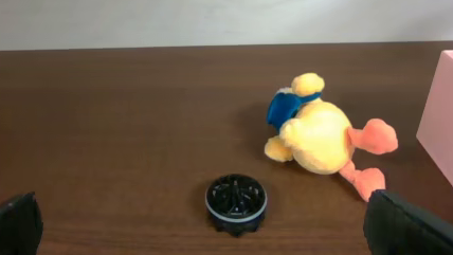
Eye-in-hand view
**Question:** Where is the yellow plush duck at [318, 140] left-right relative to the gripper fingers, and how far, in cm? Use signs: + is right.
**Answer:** 10.0

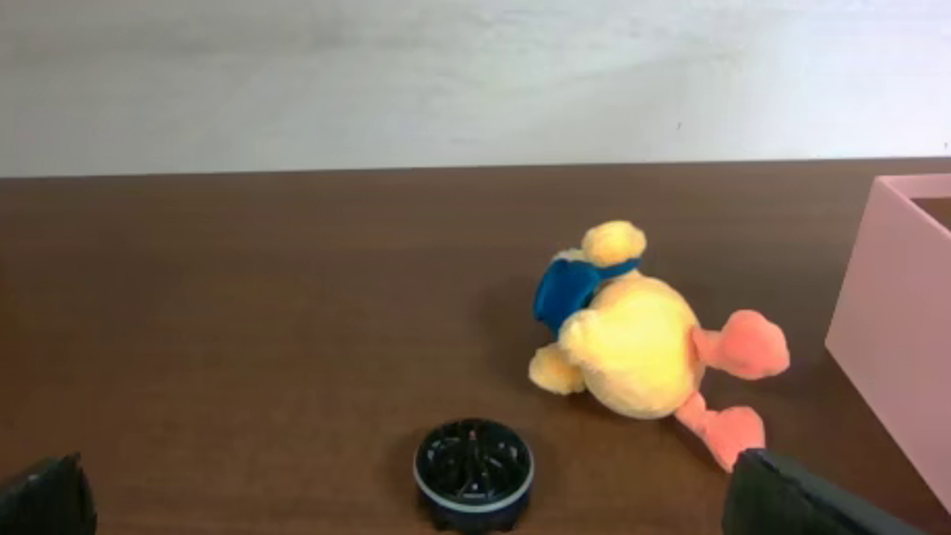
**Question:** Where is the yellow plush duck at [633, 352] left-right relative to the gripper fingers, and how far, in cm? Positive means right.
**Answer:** 10.0

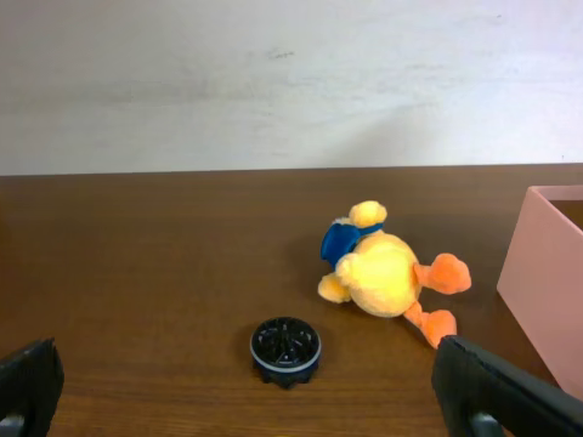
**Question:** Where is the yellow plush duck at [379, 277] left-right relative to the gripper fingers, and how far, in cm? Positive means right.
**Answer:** 10.0

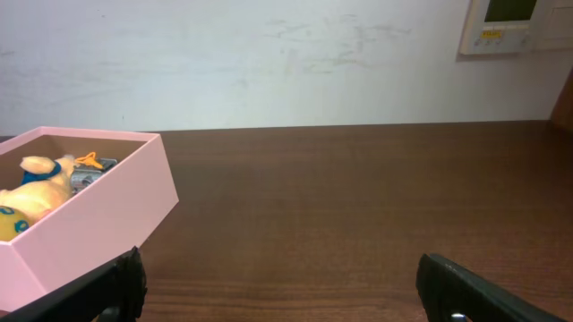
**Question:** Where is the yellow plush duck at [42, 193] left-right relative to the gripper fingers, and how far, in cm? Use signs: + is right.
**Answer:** -27.9

